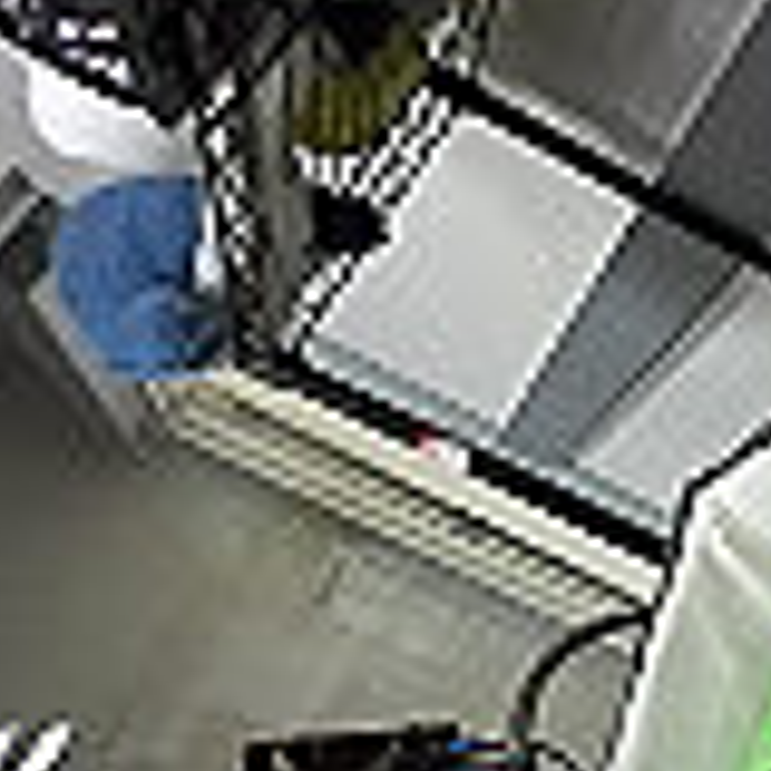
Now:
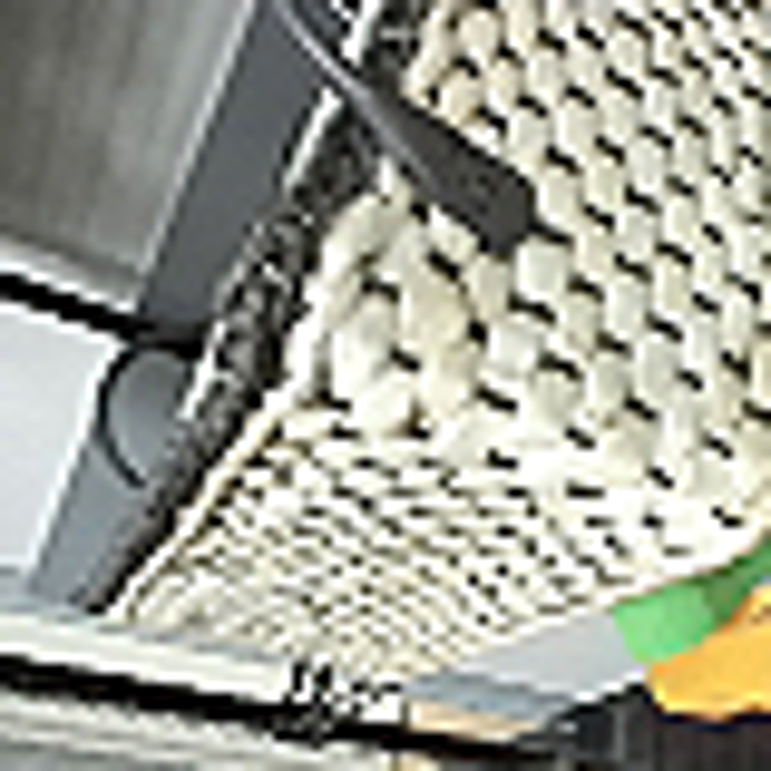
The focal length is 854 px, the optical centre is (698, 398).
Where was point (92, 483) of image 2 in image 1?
[577, 347]
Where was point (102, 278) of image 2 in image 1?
[630, 144]
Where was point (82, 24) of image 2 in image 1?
out of view
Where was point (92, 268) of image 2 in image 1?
[625, 136]
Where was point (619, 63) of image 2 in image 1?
out of view
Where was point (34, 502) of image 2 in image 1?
[520, 363]
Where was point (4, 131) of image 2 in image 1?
out of view
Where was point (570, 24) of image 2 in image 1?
out of view
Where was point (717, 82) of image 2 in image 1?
out of view
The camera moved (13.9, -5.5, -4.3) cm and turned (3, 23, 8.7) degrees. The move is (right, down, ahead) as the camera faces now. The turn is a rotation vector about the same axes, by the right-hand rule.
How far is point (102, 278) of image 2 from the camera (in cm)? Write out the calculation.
In image 1: (630, 144)
Lens distortion: small
Corrected for the turn = (630, 144) rotated by (-3, -23, -8.7) degrees = (216, 205)
Parallax in x = 216 − 102 = 114 px
Pixels from centre = 216 − 698 = -482 px
Depth = (focal length × move right − pixels from centre × move ahead) / parallax = (854 × 13.9 − (-482) × (-4.3)) / 114 = (11870.6 − 2072.6) / 114 = 9798 / 114 = 85.9 cm
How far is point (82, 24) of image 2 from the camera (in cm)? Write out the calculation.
In image 1: out of view, so can't triangulate
Estimated depth ≈ 62.2 cm
